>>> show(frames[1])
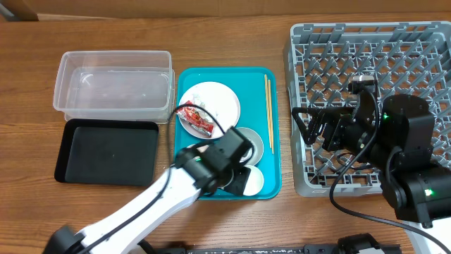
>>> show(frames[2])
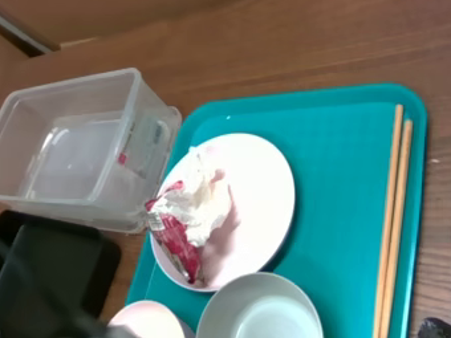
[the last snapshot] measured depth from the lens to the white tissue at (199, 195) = 48 centimetres
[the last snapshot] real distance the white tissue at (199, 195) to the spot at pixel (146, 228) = 12 centimetres
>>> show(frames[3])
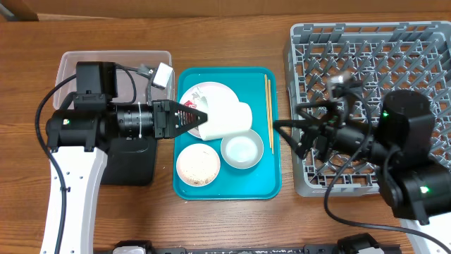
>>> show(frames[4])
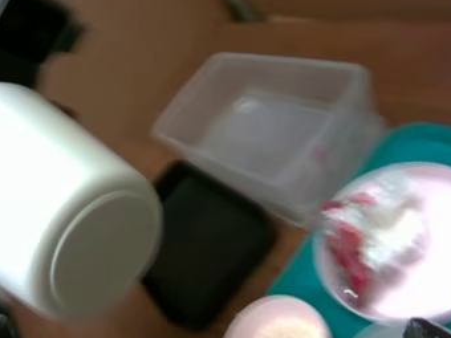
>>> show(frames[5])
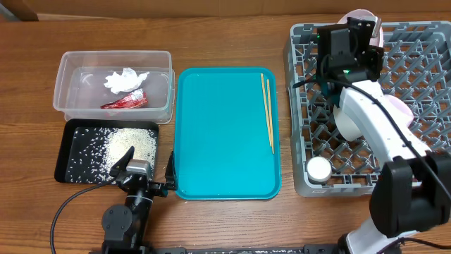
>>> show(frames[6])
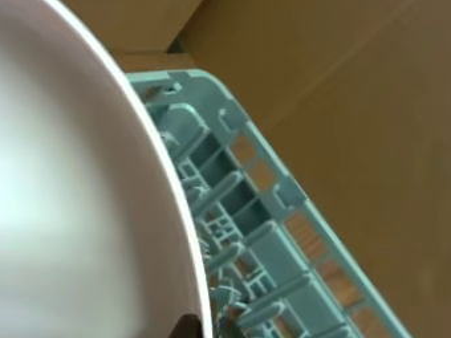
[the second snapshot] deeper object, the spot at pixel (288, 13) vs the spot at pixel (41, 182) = The spot at pixel (41, 182)
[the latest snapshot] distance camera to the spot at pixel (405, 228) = 51 centimetres
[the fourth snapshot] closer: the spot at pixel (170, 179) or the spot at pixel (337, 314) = The spot at pixel (337, 314)
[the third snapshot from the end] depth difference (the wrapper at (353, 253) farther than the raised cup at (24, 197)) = 29 centimetres
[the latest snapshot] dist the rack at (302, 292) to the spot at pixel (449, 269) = 22 centimetres
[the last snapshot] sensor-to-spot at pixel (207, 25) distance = 60 centimetres
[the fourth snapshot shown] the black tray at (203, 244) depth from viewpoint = 63 centimetres
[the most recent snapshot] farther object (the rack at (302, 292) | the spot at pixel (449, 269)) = The spot at pixel (449, 269)
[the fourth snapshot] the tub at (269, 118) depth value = 73 centimetres
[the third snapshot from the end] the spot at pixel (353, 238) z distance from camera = 45 centimetres
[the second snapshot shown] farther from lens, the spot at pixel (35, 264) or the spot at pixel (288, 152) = The spot at pixel (35, 264)
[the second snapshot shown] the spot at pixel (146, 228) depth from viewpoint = 55 centimetres
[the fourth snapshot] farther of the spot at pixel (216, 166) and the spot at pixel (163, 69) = The spot at pixel (163, 69)
